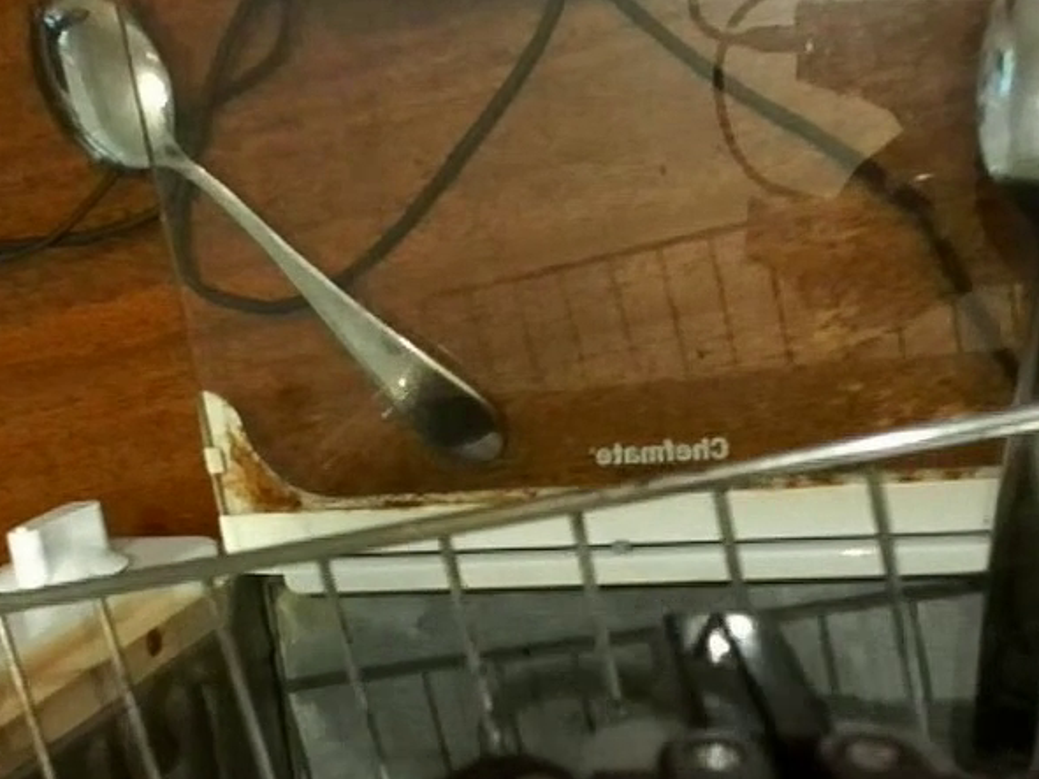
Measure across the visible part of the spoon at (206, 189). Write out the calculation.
Real size ≈ 19.0 cm
Edges: (36, 6), (456, 456)
Size in pixels = sqrt((456 - 36)^2 + (456 - 6)^2) = 616 px
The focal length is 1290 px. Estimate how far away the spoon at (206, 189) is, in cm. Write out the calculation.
Distance from the camera = focal length * real size / size in pixels = 1290 * 19.0 / 616 = 39.8 cm
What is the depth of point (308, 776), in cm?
42.6
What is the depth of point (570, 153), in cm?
36.8
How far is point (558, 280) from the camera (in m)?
0.380
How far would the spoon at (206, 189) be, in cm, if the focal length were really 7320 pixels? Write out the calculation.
Distance from the camera = focal length * real size / size in pixels = 7320 * 19.0 / 616 = 225.8 cm
